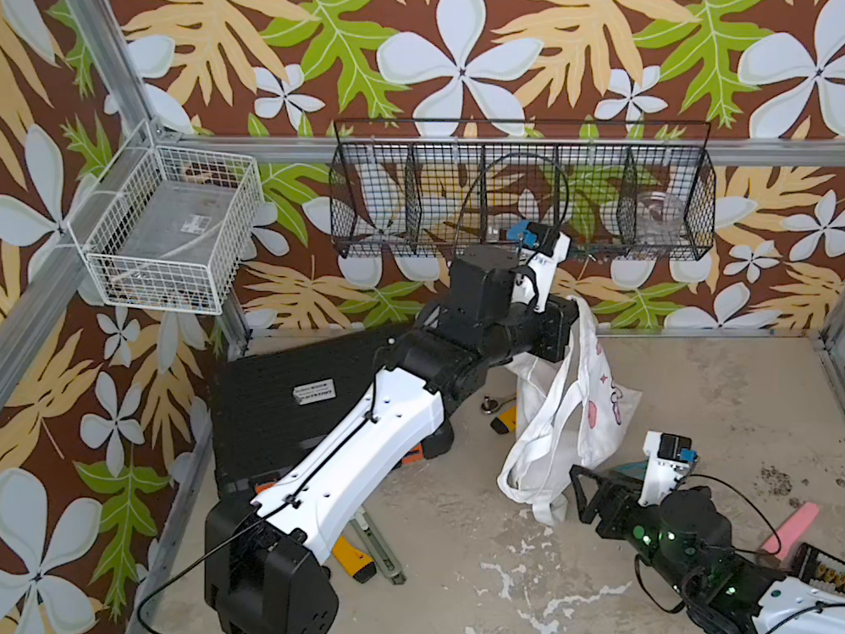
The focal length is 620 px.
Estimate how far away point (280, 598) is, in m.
0.46
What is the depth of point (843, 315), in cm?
122.0
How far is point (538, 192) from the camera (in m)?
1.01
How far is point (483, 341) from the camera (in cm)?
64.2
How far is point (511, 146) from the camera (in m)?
0.93
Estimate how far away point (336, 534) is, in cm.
50.7
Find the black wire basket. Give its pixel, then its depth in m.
(602, 190), 0.993 m
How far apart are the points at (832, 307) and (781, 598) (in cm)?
82.4
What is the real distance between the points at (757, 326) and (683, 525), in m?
0.79
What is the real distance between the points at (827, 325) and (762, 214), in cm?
32.7
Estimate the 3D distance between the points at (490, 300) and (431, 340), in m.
0.07
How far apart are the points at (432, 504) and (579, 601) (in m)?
0.28
